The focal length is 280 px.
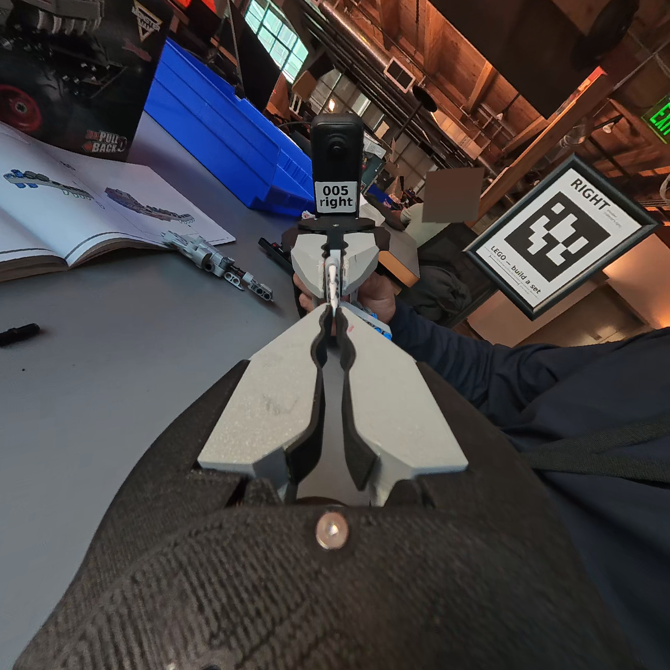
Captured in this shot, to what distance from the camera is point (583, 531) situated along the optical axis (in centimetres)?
18.7

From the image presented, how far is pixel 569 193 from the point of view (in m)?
0.649

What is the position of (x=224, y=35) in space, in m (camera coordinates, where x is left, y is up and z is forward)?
(1.157, 3.135, 2.945)

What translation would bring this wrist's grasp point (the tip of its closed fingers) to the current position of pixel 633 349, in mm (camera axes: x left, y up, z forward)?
(-304, -30, 134)

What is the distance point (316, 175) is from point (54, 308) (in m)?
0.214

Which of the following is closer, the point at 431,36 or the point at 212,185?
the point at 212,185

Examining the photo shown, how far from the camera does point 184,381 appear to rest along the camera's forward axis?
0.168m

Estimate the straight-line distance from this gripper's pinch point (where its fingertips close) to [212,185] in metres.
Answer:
0.378

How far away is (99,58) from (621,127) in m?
5.675

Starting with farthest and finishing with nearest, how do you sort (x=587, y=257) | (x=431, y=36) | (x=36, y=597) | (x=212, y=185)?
1. (x=431, y=36)
2. (x=587, y=257)
3. (x=212, y=185)
4. (x=36, y=597)

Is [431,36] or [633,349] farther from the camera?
[431,36]

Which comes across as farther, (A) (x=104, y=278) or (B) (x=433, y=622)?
(A) (x=104, y=278)

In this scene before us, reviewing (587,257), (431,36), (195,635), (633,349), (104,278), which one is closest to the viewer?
(195,635)

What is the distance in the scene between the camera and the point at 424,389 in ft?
0.276

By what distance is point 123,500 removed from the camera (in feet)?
0.189

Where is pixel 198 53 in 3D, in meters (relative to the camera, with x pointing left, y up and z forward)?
(1.547, 3.179, 3.175)

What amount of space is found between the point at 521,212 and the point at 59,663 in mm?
882

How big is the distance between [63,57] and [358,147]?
22.0 centimetres

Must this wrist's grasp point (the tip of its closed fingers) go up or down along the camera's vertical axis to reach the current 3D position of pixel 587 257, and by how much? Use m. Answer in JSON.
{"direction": "up", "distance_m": 0.165}

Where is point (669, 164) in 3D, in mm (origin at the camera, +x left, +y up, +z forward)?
(-3849, 1964, 3239)

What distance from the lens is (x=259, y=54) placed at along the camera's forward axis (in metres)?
0.819

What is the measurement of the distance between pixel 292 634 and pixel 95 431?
0.428 feet

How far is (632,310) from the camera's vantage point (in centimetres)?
486.8

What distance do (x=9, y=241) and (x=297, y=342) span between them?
0.166 m

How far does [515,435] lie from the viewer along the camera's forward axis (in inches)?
11.41

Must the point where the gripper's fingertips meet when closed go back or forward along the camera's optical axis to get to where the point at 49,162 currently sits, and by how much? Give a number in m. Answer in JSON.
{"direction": "forward", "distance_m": 0.046}

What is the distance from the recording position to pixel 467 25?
9.712 ft
